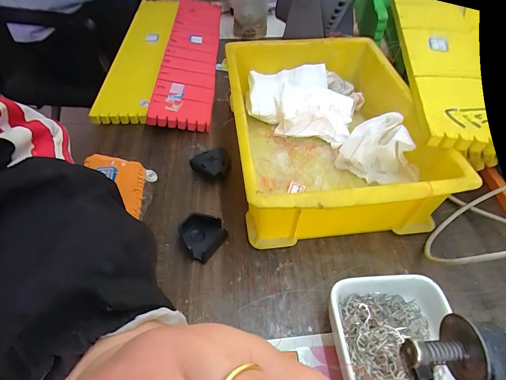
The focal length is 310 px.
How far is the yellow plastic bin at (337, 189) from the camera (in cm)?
33.0
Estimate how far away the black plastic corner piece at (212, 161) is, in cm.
33.0
